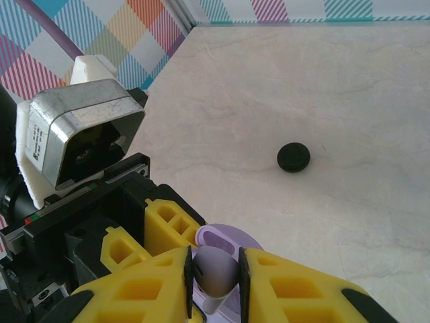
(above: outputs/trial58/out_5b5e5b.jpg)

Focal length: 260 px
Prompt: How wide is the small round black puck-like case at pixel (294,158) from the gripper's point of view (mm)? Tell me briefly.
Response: 48 mm, roughly.

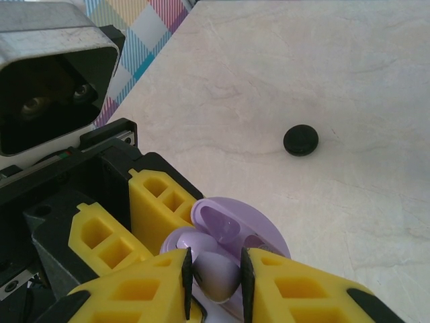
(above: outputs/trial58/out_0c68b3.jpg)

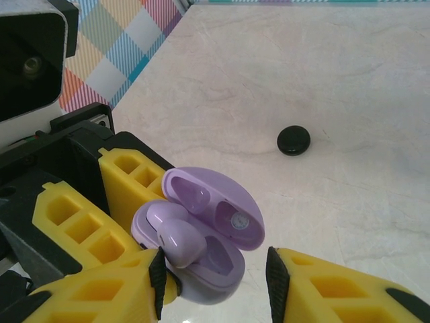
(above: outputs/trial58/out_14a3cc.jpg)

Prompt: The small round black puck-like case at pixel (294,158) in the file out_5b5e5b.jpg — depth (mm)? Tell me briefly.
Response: Somewhere near 398 mm.

